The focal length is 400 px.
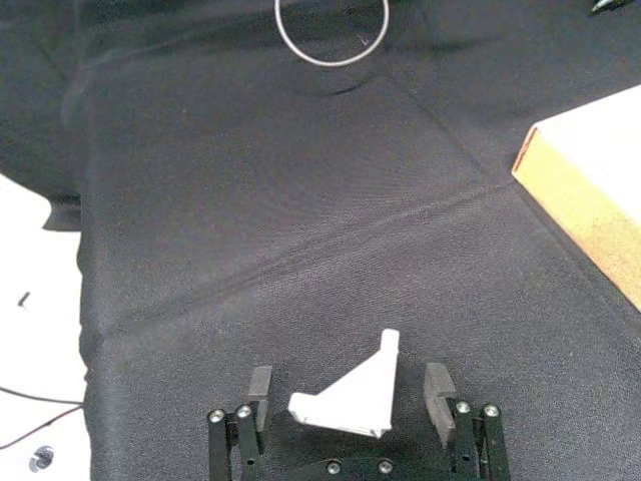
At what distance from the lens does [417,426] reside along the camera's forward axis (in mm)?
181

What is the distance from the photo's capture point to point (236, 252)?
23.7 centimetres

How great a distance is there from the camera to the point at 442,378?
0.487 ft

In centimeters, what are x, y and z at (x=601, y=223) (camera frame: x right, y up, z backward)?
(14.7, 0.9, -20.4)

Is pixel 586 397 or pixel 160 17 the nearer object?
pixel 586 397

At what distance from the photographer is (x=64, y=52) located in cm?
68.6

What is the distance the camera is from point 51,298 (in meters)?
0.963

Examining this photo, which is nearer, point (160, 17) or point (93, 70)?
point (93, 70)

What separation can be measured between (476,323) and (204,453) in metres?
0.147

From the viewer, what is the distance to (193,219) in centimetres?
25.3

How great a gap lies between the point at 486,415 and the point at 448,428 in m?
0.013

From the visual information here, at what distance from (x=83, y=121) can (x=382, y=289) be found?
0.897 ft

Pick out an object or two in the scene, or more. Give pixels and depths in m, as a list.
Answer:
- angle iron (353, 403): 0.154 m
- counter (251, 200): 0.258 m

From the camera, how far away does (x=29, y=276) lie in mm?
1000

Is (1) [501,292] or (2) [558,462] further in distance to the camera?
(1) [501,292]

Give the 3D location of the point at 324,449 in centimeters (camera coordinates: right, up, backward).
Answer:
(0.2, -9.4, -17.8)

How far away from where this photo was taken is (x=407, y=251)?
231mm

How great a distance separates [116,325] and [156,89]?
0.207 m
